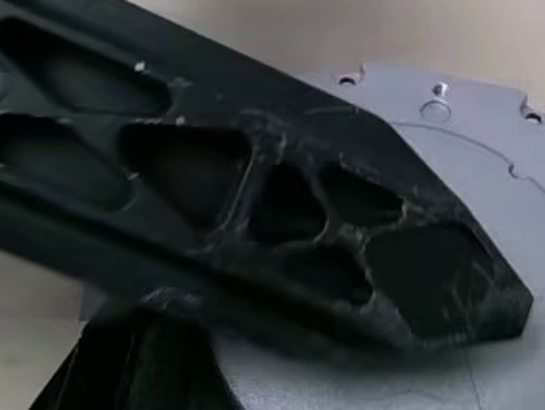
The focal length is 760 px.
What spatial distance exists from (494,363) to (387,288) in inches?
0.84

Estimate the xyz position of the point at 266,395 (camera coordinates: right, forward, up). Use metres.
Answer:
(-0.001, 0.088, -0.022)

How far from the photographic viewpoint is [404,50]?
157mm

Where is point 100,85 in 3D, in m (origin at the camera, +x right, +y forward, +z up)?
(-0.016, 0.070, 0.011)

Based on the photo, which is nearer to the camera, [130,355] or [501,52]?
[130,355]

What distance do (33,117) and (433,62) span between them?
107 mm

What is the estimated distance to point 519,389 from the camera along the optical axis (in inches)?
3.44

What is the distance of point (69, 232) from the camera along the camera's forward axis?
6.7 centimetres

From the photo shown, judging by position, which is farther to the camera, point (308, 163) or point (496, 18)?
point (496, 18)

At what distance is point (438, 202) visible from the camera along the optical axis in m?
0.080

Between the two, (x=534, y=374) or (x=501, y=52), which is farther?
(x=501, y=52)

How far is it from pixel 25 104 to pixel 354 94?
59 millimetres

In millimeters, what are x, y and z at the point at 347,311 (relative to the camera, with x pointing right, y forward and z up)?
(7, 75, -10)

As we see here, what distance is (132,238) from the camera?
6.7 centimetres

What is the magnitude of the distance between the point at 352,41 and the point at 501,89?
5.0cm

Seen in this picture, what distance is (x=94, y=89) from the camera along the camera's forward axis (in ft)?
0.229

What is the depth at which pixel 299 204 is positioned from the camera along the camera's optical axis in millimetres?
75

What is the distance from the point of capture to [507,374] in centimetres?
8.8

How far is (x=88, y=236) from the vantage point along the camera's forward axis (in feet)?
0.220

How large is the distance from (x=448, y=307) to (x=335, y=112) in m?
0.024

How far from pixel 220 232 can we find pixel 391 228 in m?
0.019
